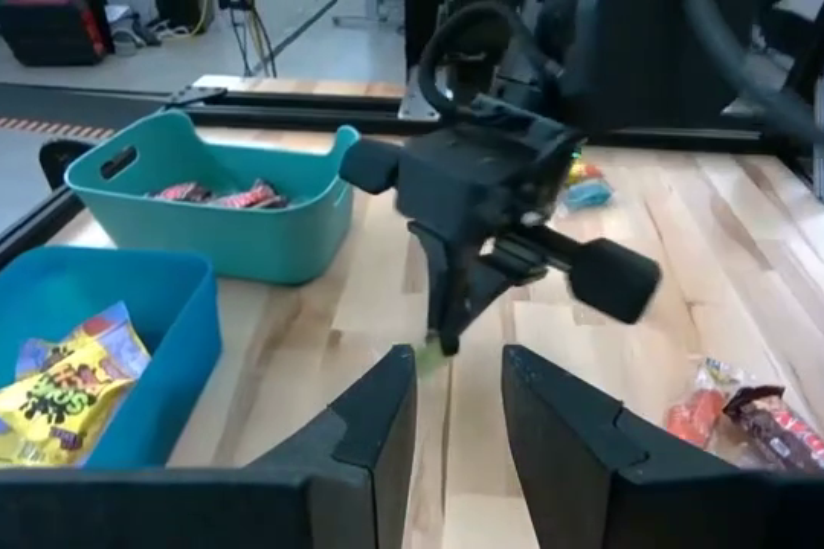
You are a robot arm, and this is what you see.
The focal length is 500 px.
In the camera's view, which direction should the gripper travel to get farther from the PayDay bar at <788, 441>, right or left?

left

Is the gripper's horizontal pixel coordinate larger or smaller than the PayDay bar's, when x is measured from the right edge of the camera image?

larger

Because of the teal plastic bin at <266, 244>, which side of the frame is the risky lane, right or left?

left

